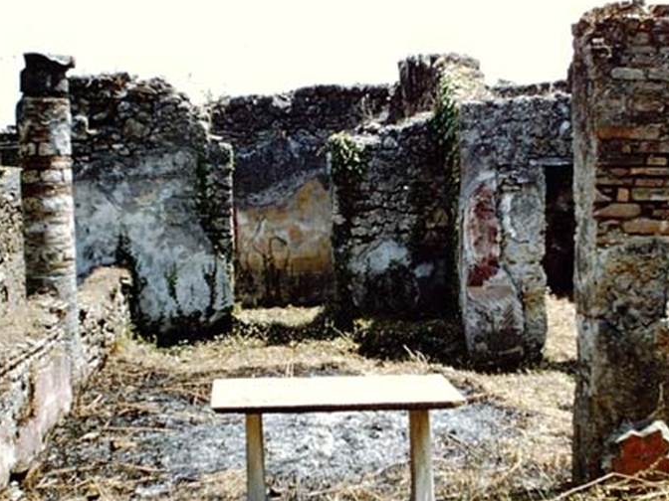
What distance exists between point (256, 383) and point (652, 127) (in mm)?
2876

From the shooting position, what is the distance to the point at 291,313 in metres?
13.2

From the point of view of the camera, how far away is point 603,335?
17.6 feet

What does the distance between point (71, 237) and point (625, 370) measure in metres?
5.52

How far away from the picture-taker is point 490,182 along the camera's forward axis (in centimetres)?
968

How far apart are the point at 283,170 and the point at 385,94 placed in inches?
94.9

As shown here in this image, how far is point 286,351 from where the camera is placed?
10.5 meters

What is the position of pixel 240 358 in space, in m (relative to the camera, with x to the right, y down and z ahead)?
(-1.09, 1.25, 10.33)

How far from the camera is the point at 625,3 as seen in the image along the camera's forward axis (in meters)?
5.39

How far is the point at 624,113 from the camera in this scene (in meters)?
5.27

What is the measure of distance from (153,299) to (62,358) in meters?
3.73

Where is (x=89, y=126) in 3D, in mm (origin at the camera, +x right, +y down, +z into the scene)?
(-3157, -1594, 11515)

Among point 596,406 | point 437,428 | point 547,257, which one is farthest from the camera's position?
point 547,257

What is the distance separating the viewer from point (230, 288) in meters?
11.6

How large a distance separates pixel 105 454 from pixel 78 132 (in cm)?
582

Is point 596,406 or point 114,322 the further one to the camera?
point 114,322

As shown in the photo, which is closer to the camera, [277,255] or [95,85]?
[95,85]

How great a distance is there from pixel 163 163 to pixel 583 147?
23.5 feet

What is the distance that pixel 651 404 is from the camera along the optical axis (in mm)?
5337

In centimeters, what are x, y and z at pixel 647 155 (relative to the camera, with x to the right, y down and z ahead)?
(185, -56, 530)

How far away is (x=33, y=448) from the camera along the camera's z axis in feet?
21.8

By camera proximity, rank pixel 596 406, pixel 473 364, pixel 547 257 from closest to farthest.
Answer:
pixel 596 406 → pixel 473 364 → pixel 547 257

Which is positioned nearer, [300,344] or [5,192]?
[5,192]
